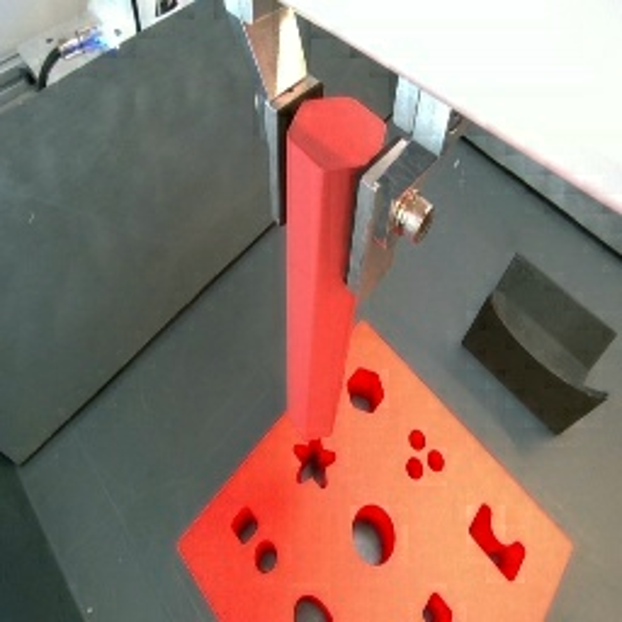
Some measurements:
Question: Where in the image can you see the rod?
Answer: (319, 292)

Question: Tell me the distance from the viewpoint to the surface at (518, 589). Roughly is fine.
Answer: 291mm

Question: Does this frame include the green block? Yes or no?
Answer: No

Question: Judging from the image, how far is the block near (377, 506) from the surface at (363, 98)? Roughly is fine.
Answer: 434mm

